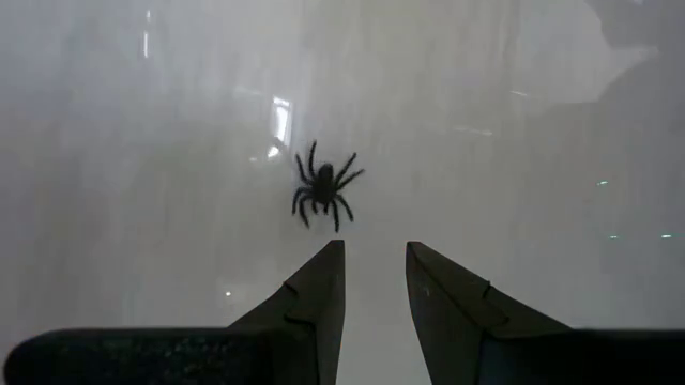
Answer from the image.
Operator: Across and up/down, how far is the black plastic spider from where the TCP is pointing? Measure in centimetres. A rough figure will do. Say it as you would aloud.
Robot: two centimetres to the left and one centimetre up
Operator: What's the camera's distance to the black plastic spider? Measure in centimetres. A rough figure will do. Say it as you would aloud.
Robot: fourteen centimetres
